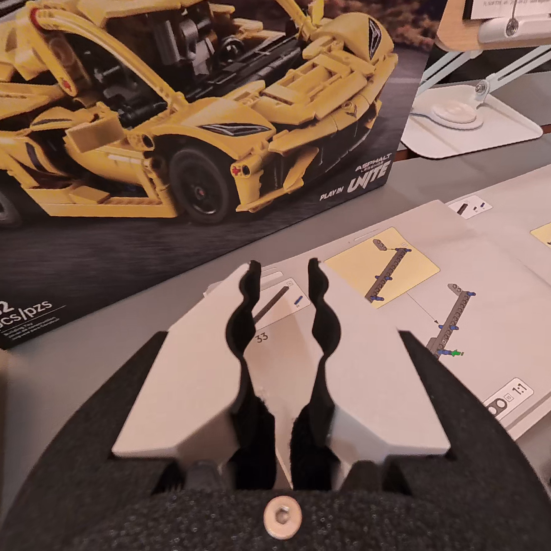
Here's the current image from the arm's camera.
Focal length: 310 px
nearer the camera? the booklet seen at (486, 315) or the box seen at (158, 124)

The box

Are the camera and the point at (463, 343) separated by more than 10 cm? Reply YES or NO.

YES

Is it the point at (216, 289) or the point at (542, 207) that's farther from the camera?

The point at (542, 207)

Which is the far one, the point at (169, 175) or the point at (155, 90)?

The point at (169, 175)

